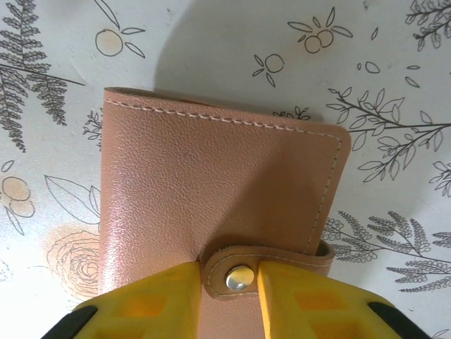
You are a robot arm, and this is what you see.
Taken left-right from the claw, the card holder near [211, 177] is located 6 millimetres to the left.
